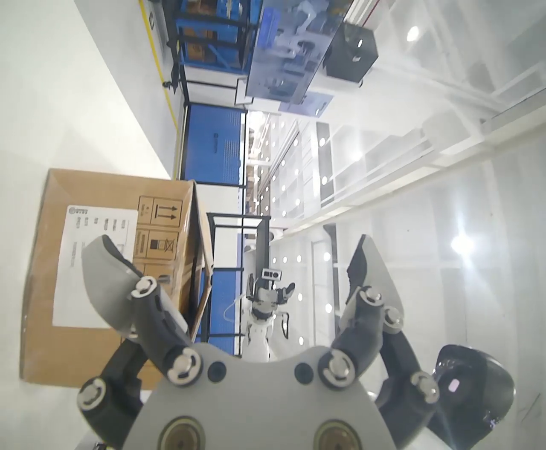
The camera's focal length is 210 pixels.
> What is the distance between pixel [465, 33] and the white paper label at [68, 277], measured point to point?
approx 18.8 ft
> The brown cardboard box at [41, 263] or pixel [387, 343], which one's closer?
Pixel [387, 343] is nearer.
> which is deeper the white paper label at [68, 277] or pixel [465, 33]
Looks like pixel [465, 33].
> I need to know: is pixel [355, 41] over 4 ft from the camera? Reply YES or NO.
YES
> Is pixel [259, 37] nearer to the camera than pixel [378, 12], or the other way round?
The nearer one is pixel [259, 37].
